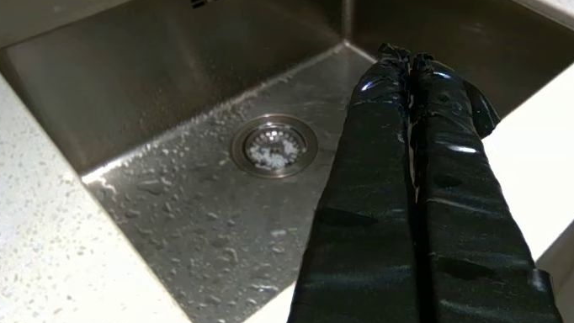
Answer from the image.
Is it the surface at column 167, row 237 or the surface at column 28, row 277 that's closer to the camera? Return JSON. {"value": "surface at column 28, row 277"}
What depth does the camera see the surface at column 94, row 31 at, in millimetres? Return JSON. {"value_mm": 619}
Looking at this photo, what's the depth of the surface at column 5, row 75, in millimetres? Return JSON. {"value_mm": 586}
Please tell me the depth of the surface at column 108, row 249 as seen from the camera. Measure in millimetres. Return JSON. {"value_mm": 390}
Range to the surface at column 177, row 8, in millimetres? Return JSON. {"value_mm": 667}
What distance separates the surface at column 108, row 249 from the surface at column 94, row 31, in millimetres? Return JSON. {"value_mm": 317}
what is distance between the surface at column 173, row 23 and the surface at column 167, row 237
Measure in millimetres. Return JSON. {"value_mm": 253}
